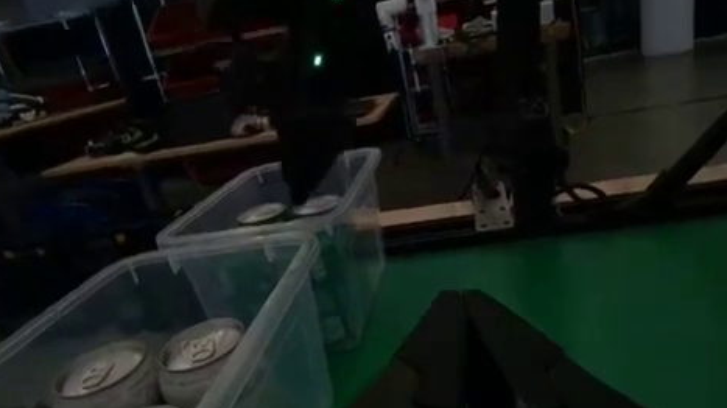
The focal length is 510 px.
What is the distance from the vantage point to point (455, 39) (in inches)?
103.54

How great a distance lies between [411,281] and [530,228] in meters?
0.176

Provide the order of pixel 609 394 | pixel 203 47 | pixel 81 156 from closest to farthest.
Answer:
pixel 609 394, pixel 81 156, pixel 203 47

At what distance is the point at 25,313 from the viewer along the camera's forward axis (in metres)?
2.687

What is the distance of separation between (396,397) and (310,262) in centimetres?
31.3

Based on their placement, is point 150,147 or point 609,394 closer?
point 609,394

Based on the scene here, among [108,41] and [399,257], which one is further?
[108,41]

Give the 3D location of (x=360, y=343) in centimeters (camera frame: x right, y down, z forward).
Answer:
(-0.2, 14.2, 51.1)

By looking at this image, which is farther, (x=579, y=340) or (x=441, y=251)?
(x=441, y=251)

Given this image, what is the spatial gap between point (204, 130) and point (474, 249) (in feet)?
7.539

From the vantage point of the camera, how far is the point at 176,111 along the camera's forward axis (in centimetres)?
281.6

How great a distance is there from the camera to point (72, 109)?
3416 millimetres

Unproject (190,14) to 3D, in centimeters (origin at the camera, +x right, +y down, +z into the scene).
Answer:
(-112.6, -124.0, 348.3)

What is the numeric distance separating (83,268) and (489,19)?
243.5cm

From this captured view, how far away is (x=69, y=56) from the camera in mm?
4098

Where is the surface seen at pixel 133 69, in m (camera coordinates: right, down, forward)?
(-1.680, -0.983, 3.906)

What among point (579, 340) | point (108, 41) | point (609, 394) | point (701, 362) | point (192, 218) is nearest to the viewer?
point (609, 394)

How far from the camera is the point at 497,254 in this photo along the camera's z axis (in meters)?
0.628

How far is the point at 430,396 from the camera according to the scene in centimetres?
6.1

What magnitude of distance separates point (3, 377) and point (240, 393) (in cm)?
18.1

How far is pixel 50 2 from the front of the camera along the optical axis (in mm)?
4062

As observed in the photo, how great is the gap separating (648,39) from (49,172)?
514.8 cm

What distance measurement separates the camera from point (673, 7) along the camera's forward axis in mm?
4692
